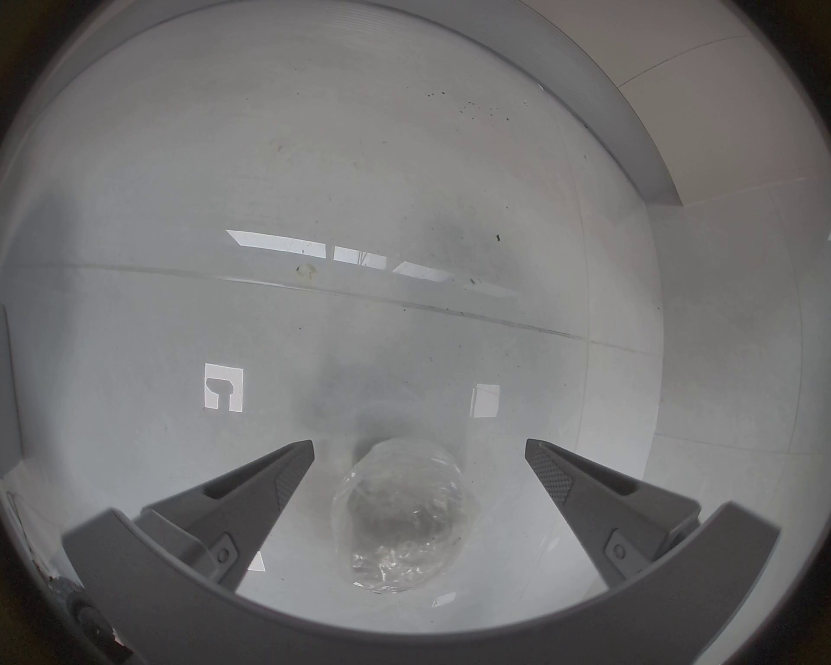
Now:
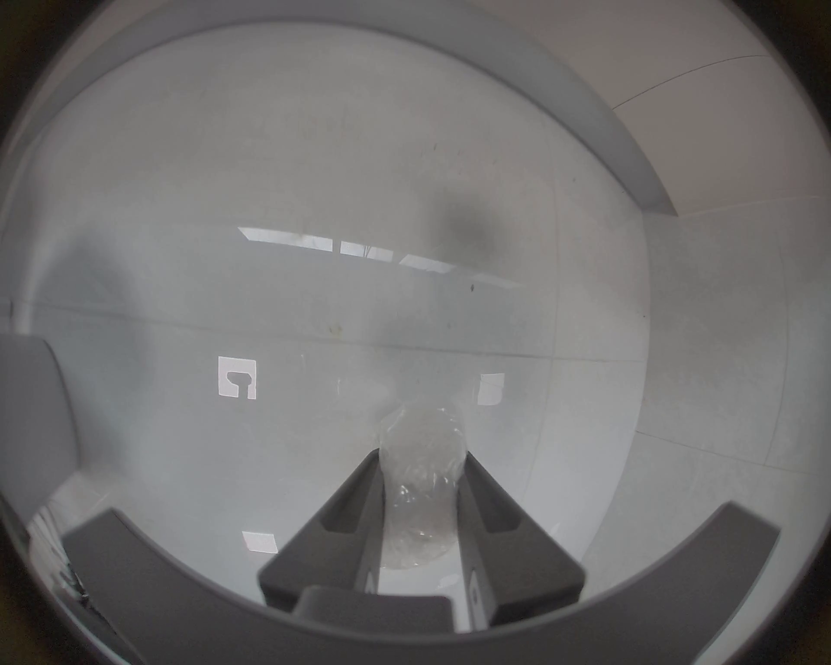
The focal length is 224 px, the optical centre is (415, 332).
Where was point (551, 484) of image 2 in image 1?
hidden
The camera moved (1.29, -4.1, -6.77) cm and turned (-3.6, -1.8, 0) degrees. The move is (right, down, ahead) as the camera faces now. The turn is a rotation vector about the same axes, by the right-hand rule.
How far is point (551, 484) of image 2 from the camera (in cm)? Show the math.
In image 1: hidden, so can't triangulate
Estimated depth ≈ 25.0 cm
